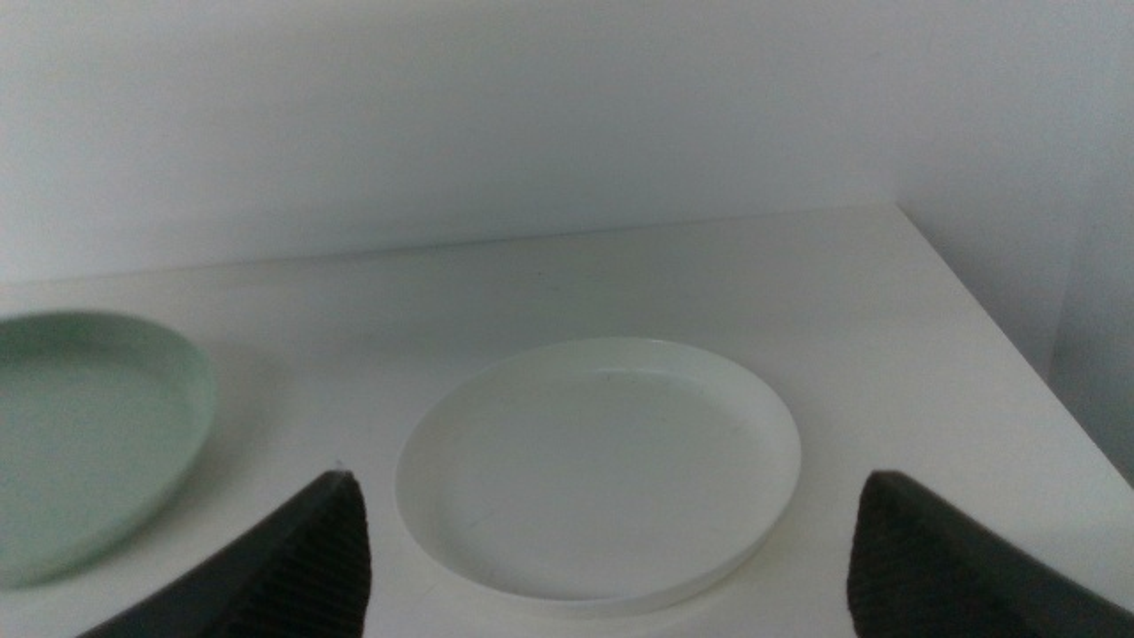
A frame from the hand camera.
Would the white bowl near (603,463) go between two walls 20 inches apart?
yes
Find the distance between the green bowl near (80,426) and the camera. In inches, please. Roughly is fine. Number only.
18
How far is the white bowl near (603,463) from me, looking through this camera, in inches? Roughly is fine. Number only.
15
